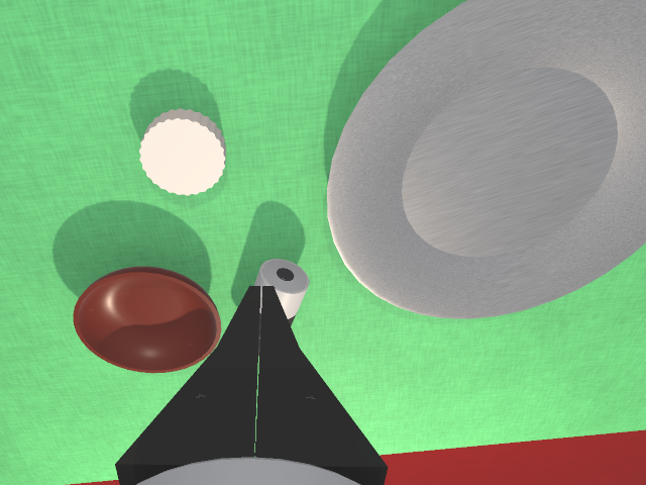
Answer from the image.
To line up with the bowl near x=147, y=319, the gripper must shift left.
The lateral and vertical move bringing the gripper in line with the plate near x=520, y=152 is 14.6cm right and 0.8cm up.
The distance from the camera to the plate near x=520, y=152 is 27.1cm.
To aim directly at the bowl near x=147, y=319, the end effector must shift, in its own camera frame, down.
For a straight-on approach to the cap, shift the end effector 4.4cm left and 1.5cm up.
